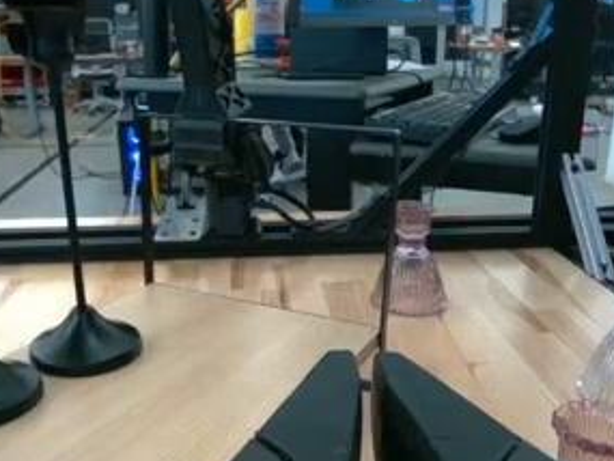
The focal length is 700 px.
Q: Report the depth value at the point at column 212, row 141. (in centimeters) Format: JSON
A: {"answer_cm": 69.6}
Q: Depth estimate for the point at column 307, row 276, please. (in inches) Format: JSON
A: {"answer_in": 25.6}
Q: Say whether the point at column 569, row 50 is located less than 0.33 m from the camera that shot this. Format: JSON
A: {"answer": false}
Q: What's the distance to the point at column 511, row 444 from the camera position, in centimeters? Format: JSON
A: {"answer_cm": 7.3}
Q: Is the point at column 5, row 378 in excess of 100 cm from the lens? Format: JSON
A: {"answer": false}
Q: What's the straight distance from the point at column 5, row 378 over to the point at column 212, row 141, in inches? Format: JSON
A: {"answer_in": 14.2}
